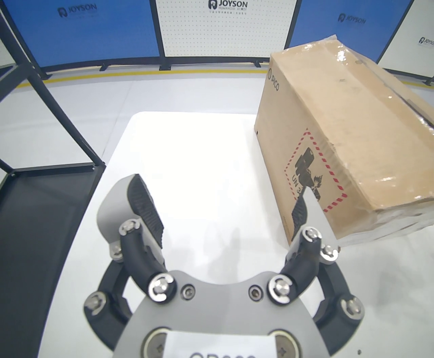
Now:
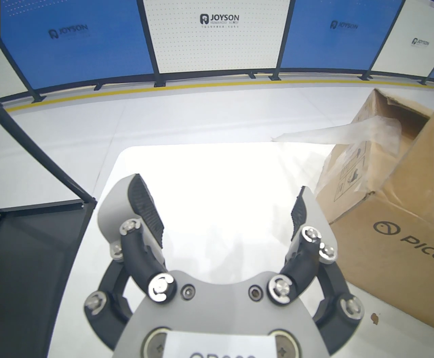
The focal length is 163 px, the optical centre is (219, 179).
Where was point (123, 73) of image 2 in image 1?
[129, 55]
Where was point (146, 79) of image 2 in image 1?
[151, 62]
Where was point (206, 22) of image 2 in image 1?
[214, 7]
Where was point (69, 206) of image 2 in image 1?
[80, 168]
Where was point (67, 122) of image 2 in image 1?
[73, 100]
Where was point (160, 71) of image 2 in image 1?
[165, 54]
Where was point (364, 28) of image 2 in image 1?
[372, 23]
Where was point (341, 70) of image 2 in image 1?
hidden
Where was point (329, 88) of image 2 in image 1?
hidden
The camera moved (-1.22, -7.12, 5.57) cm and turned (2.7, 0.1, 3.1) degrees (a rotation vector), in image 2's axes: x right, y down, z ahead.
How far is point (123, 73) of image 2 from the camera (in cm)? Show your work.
Match in image 1: (129, 55)
Lens distortion: too large to triangulate
Depth ≈ 176.0 cm
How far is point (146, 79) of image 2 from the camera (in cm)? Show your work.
Match in image 1: (151, 62)
Lens distortion: too large to triangulate
Depth ≈ 187.0 cm
